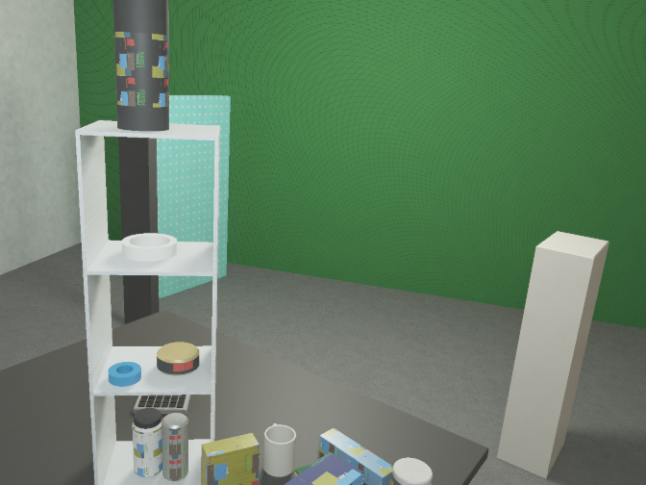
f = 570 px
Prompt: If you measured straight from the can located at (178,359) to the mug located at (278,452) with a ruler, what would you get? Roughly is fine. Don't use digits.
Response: Three hundred one millimetres

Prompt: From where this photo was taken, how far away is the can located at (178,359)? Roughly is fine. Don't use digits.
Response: One thousand ninety-eight millimetres

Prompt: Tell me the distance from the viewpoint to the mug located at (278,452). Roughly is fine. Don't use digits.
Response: One thousand one hundred ninety-four millimetres

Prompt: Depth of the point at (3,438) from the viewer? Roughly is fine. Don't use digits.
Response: One thousand two hundred fifty-two millimetres

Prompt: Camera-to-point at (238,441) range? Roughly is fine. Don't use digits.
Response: One thousand twenty-five millimetres

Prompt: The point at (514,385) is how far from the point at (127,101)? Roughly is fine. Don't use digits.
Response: One thousand nine hundred thirty-two millimetres

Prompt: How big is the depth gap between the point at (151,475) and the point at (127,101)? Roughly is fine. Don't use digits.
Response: Two hundred thirty-six millimetres

